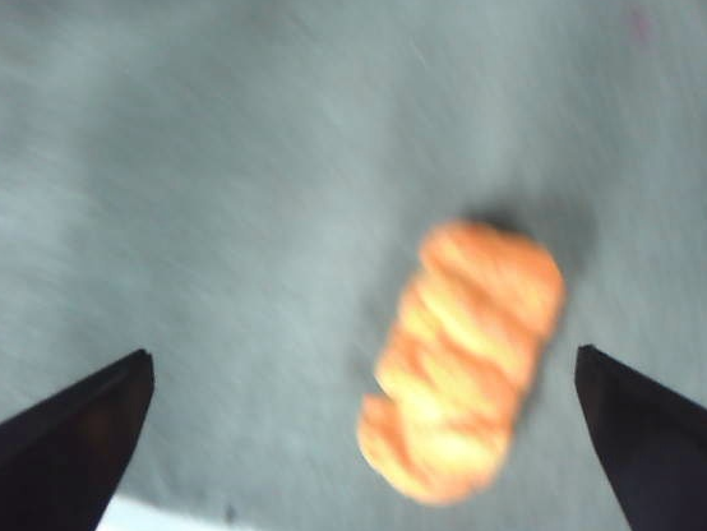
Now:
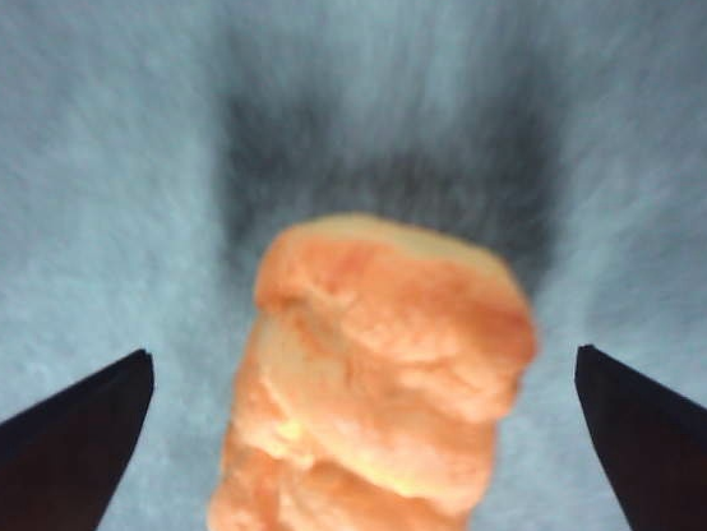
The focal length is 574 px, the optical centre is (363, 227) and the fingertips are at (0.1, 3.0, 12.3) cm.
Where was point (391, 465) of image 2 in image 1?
[480, 333]
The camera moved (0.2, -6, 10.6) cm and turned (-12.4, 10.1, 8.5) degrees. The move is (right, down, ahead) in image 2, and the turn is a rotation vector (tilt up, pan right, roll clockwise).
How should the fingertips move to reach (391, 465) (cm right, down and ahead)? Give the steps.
Match in image 1: (480, 333)
Lens distortion: small
With the camera's turn undone = (480, 333) rotated by (12.4, -10.1, -8.5) degrees = (381, 196)
Parallax in y = 196 − 465 = -269 px
Pixels from centre = 196 − 227 = -31 px
Depth = (focal length × move down − pixels from centre × move ahead) ÷ parallax = (574 × (-6) − (-31) × 10.6) ÷ (-269) = (-3444 − (-328.6)) ÷ (-269) = -3115.4 ÷ (-269) = 11.6 cm
Right of the camera = (x − centre x) × depth ÷ focal length = (391 − 363) × 11.6 ÷ 574 = 0.6 cm
Down from the camera = (y − centre y) × depth ÷ focal length = (465 − 227) × 11.6 ÷ 574 = 4.8 cm
From the fingertips = (right, down, depth) − fingertips = (0.6, 4.8, 11.6) − (0.1, 3.0, 12.3) = (0.5, 1.8, -0.7) cm
Between the fingers? maybe
